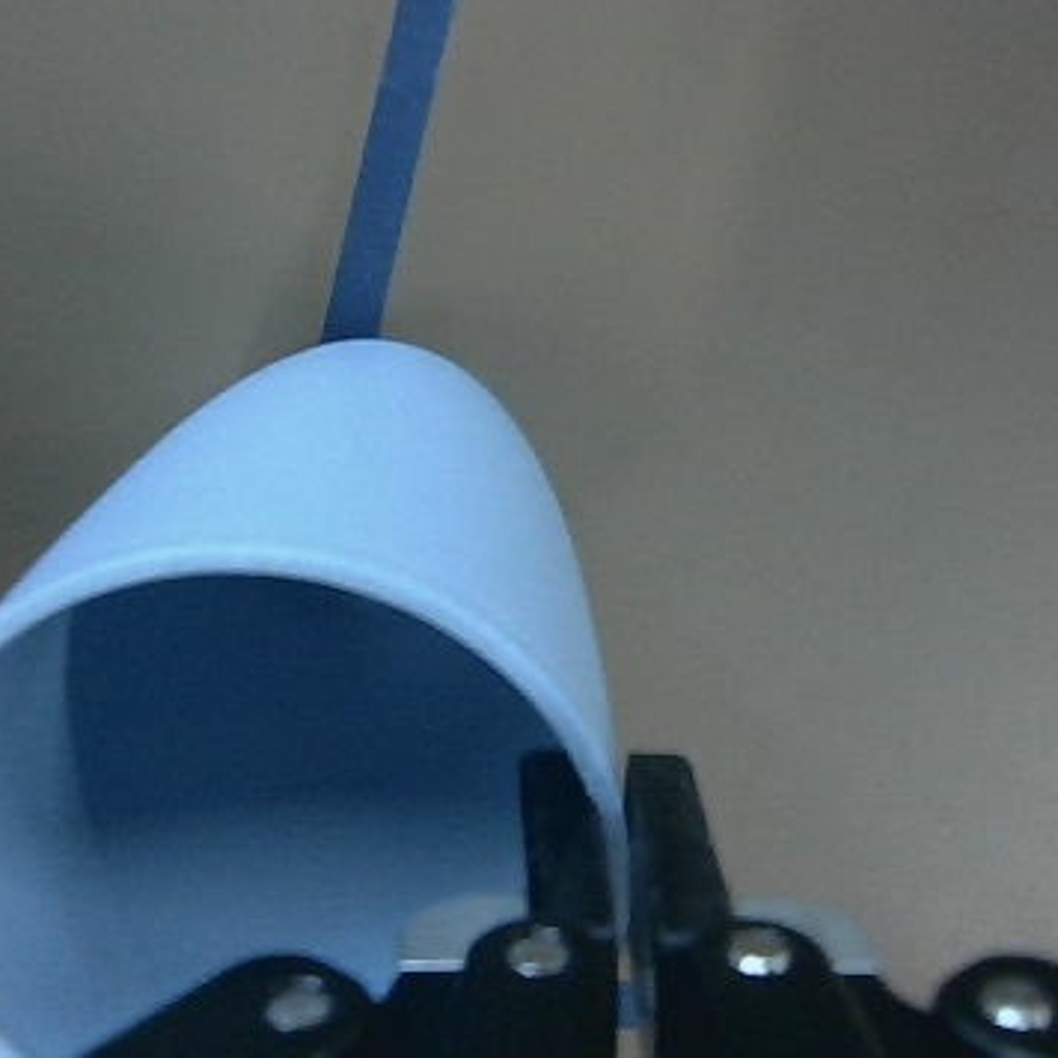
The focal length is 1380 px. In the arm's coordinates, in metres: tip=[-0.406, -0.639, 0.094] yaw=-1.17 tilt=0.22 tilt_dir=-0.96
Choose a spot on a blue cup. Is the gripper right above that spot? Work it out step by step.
Blue cup: at (319, 613)
Going straight down, the gripper lands at: (511, 711)
Gap right in the picture ≈ -0.026 m
Gap up in the picture ≈ 0.006 m
Picture right, in the arm's axes = (cos(yaw), sin(yaw)) = (cos(-1.17), sin(-1.17)) = (0.390, -0.921)
Picture up, in the arm's axes = (-sin(yaw), cos(yaw)) = (0.921, 0.390)
Move = gap right × picture right + gap up × picture up = -0.026 × (0.390, -0.921) + 0.006 × (0.921, 0.390) = (-0.005, 0.026) m
Goal = tip + move = (-0.406, -0.639) + (-0.005, 0.026) = (-0.411, -0.613) m
Length of the move = √((-0.005)² + 0.026²) = 0.026 m
Lined up (within 0.02 m)? 0.026 ≥ 0.02, so no
